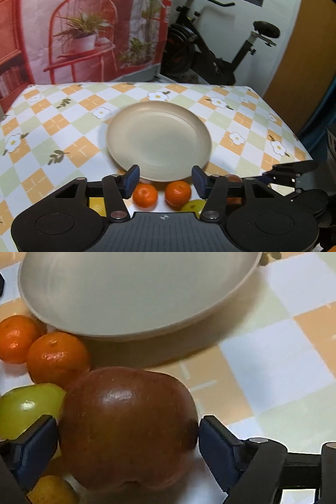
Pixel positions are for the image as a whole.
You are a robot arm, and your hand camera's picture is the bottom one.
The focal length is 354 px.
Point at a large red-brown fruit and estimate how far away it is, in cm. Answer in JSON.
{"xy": [128, 427], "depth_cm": 12.6}
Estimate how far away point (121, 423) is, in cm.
12.6
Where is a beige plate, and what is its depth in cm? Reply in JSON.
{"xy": [140, 256], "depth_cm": 28.3}
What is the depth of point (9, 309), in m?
0.294
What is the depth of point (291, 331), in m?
0.210
